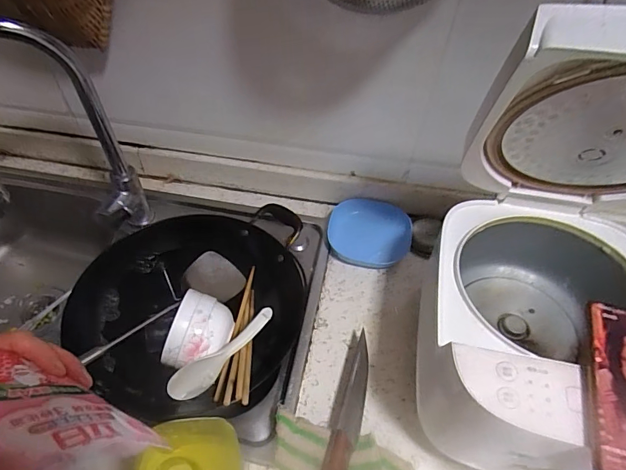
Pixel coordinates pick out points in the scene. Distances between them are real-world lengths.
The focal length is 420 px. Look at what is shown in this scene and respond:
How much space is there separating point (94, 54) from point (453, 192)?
60.0 centimetres

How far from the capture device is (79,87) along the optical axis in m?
0.520

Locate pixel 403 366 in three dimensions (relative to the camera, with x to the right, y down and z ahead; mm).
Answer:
(120, 178, 568)

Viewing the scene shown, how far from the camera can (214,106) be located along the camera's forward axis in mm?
688

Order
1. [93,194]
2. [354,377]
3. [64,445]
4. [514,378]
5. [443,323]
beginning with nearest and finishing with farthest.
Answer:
[64,445] < [514,378] < [443,323] < [354,377] < [93,194]

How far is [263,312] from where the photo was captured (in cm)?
55.4

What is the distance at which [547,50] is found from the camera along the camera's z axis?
1.106 feet

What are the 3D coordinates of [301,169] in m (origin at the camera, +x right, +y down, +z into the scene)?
(-0.021, -0.111, 0.721)

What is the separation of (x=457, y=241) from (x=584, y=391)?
0.697ft

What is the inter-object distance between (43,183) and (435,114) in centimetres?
70.3

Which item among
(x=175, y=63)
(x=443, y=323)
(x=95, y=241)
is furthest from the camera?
(x=95, y=241)

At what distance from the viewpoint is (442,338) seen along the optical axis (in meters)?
0.419

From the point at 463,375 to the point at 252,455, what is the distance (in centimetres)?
27.0

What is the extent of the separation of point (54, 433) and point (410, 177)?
1.974ft

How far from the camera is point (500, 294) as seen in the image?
59.4 cm

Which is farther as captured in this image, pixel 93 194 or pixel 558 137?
pixel 93 194

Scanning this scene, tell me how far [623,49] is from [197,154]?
58.8 centimetres

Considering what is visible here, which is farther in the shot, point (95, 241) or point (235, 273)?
point (95, 241)

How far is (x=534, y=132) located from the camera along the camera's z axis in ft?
1.455

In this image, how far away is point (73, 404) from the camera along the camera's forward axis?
248mm

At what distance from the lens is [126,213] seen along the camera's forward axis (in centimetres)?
58.3

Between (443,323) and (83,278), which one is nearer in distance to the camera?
(443,323)

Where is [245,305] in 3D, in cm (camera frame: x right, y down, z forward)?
(-10.5, 10.8, 63.0)
